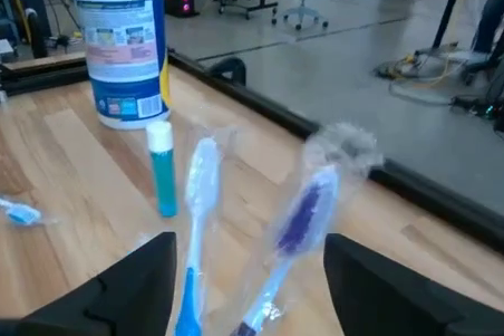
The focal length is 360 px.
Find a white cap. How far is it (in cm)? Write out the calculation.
Position in the image: (161, 141)
Opposite edges: (158, 122), (161, 152)
Apparent size = sqrt((161 - 158)^2 + (152 - 122)^2) = 30 px
Physical size ≈ 2.6 cm
Distance = focal length * physical size / apparent size = 360 * 2.6 / 30 = 31.2 cm
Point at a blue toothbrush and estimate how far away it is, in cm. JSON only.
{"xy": [23, 216], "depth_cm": 35.3}
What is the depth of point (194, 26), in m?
4.51
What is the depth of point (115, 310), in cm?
6.2
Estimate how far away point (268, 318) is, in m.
0.27
